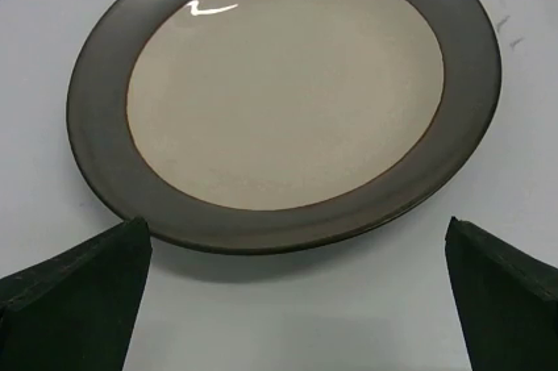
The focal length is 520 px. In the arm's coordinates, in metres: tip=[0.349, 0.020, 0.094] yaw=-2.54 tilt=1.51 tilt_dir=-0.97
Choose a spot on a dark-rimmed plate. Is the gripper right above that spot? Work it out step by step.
Dark-rimmed plate: at (116, 170)
Where the gripper would land: (321, 335)
Error right in the picture ≈ -0.098 m
Error up in the picture ≈ 0.077 m
Picture right, in the arm's axes = (cos(yaw), sin(yaw)) = (cos(-2.54), sin(-2.54)) = (-0.824, -0.566)
Picture up, in the arm's axes = (-sin(yaw), cos(yaw)) = (0.566, -0.824)
Move = error right × picture right + error up × picture up = -0.098 × (-0.824, -0.566) + 0.077 × (0.566, -0.824) = (0.124, -0.008) m
Goal = tip + move = (0.349, 0.020) + (0.124, -0.008) = (0.473, 0.012) m
Length of the move = √(0.124² + (-0.008)²) = 0.124 m
Lined up (within 0.02 m)? 0.124 ≥ 0.02, so no
